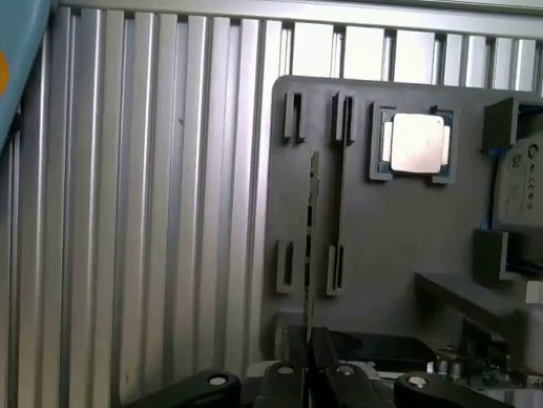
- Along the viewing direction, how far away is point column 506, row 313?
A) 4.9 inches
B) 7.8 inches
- B)
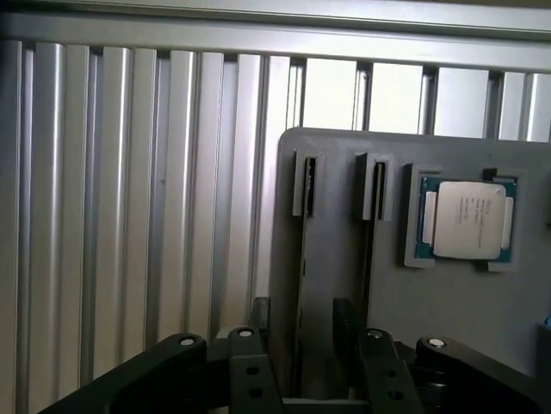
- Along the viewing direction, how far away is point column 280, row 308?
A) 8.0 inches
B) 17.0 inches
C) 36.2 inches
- A)
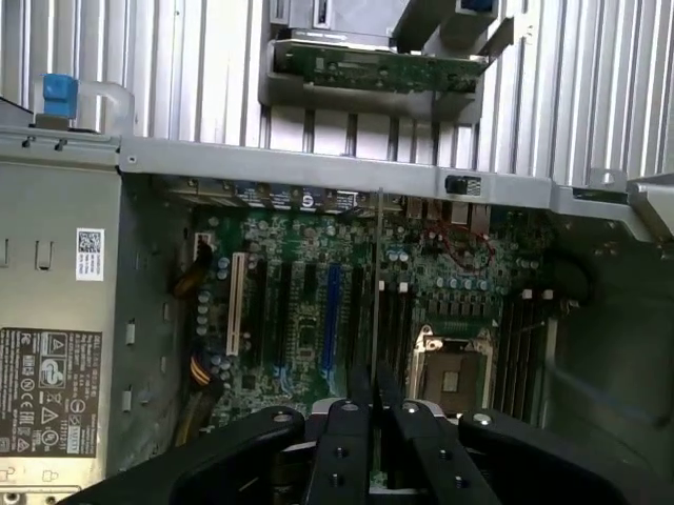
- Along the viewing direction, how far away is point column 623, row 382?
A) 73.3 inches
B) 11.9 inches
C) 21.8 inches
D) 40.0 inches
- B)
